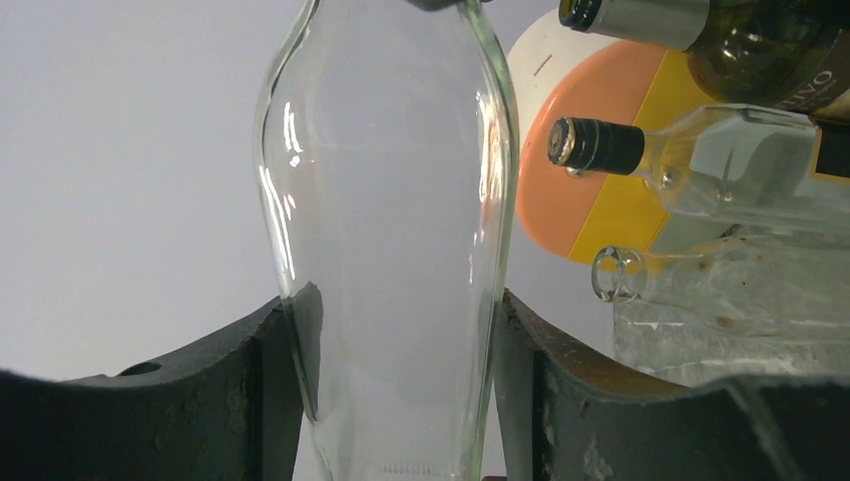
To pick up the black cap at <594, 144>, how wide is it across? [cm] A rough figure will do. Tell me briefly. Around 3 centimetres, I'd say.
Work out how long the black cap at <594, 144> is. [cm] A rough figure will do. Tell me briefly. Estimated 5 centimetres.
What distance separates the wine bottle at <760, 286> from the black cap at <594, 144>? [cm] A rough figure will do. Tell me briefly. About 11 centimetres.
